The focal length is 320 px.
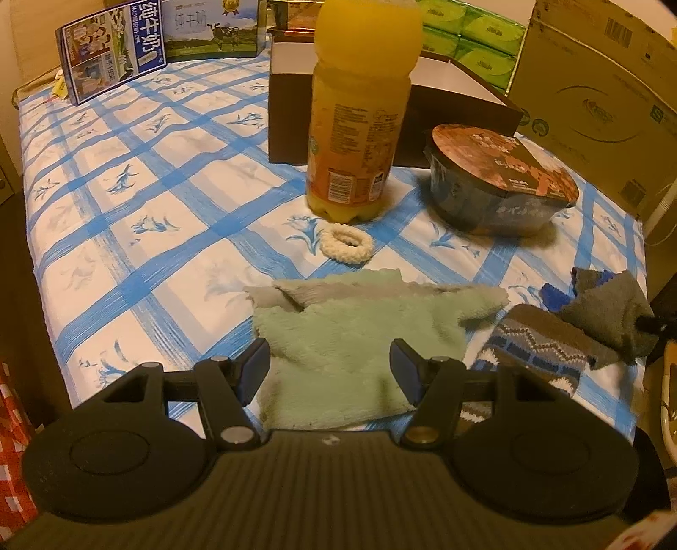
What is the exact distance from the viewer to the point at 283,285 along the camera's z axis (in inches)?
9.65

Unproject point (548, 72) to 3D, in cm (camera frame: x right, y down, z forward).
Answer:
(44.5, -39.9, 43.2)

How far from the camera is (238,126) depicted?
0.432m

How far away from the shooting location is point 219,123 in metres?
0.436

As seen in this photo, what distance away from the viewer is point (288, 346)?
8.15 inches

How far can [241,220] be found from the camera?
31.2 cm

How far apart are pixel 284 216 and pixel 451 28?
57.1cm

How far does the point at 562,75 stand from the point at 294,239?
2.053ft

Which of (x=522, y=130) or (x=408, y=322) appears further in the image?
(x=522, y=130)

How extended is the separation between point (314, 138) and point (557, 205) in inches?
10.83

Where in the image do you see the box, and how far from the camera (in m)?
(423, 88), 0.311 m

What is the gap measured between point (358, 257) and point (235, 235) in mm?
121

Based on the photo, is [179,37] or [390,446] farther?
[179,37]

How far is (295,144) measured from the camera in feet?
1.180

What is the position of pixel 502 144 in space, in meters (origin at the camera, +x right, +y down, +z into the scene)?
(0.211, -0.151, 0.323)

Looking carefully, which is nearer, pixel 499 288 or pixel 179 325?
pixel 179 325

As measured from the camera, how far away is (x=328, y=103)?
0.770 feet

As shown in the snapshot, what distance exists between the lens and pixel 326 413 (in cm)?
18.5

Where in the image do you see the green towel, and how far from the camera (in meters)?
(350, 343), 0.212 meters
